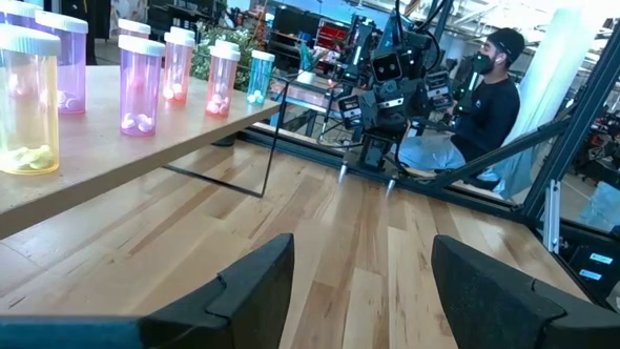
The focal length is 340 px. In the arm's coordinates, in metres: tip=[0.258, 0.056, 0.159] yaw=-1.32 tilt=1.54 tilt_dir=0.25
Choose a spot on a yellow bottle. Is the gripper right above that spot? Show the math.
Yellow bottle: at (28, 46)
Spot straight below the gripper: below the picture
Error right in the picture ≈ -0.145 m
Error up in the picture ≈ 0.053 m
Picture right, in the arm's axes = (cos(yaw), sin(yaw)) = (cos(-1.32), sin(-1.32)) = (0.248, -0.969)
Picture up, in the arm's axes = (-sin(yaw), cos(yaw)) = (0.969, 0.248)
Move = error right * picture right + error up * picture up = -0.145 * (0.248, -0.969) + 0.053 * (0.969, 0.248) = (0.015, 0.154) m
Target = tip + move = (0.258, 0.056) + (0.015, 0.154) = (0.273, 0.210) m
Distance to move = sqrt(0.015^2 + 0.154^2) = 0.155 m
Lined up (within 0.02 m)? 0.155 >= 0.02, so no
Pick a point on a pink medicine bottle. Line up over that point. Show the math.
Pink medicine bottle: at (225, 54)
Spot straight below the gripper: below the picture
Error right in the picture ≈ -0.126 m
Error up in the picture ≈ 0.239 m
Picture right, in the arm's axes = (cos(yaw), sin(yaw)) = (cos(-1.32), sin(-1.32)) = (0.248, -0.969)
Picture up, in the arm's axes = (-sin(yaw), cos(yaw)) = (0.969, 0.248)
Move = error right * picture right + error up * picture up = -0.126 * (0.248, -0.969) + 0.239 * (0.969, 0.248) = (0.200, 0.181) m
Target = tip + move = (0.258, 0.056) + (0.200, 0.181) = (0.458, 0.237) m
Distance to move = sqrt(0.200^2 + 0.181^2) = 0.270 m
Lined up before moving (within 0.02 m)? 0.270 >= 0.02, so no
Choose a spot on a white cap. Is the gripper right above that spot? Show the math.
White cap: at (64, 22)
Spot straight below the gripper: below the picture
Error right in the picture ≈ -0.196 m
Error up in the picture ≈ 0.139 m
Picture right, in the arm's axes = (cos(yaw), sin(yaw)) = (cos(-1.32), sin(-1.32)) = (0.248, -0.969)
Picture up, in the arm's axes = (-sin(yaw), cos(yaw)) = (0.969, 0.248)
Move = error right * picture right + error up * picture up = -0.196 * (0.248, -0.969) + 0.139 * (0.969, 0.248) = (0.086, 0.224) m
Target = tip + move = (0.258, 0.056) + (0.086, 0.224) = (0.344, 0.280) m
Distance to move = sqrt(0.086^2 + 0.224^2) = 0.240 m
Lined up (within 0.02 m)? 0.240 >= 0.02, so no
